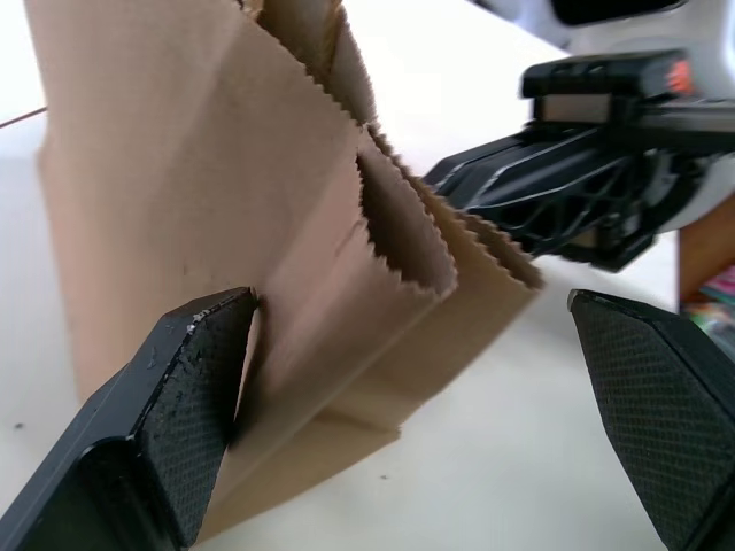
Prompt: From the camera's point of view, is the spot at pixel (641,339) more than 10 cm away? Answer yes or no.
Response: No.

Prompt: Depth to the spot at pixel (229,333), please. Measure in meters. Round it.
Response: It's about 0.08 m away.

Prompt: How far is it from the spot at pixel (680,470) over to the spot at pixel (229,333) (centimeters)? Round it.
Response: approx 7 cm

